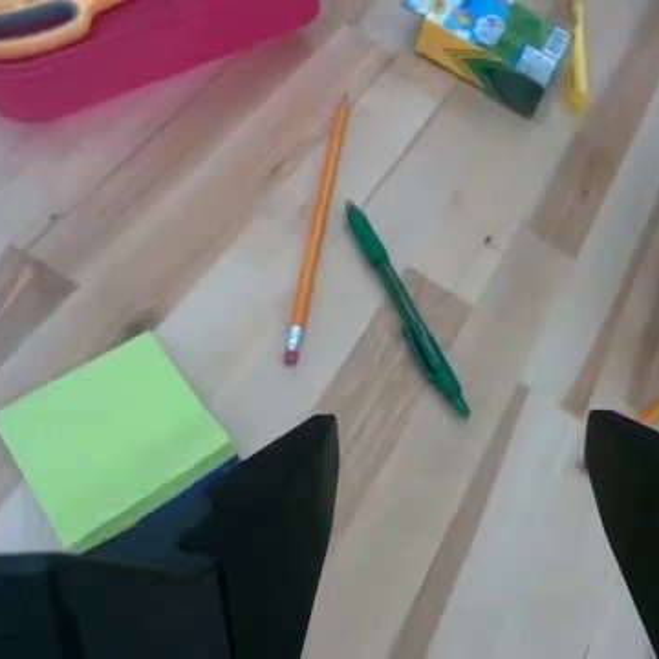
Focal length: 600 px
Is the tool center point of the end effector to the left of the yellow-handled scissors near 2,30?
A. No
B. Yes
A
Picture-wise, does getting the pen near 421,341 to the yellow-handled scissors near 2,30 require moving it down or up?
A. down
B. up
B
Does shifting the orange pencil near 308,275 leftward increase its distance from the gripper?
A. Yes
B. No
A
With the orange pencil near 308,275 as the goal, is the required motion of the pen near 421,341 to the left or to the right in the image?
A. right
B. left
B
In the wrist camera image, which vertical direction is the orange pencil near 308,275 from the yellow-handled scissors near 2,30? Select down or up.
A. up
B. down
B
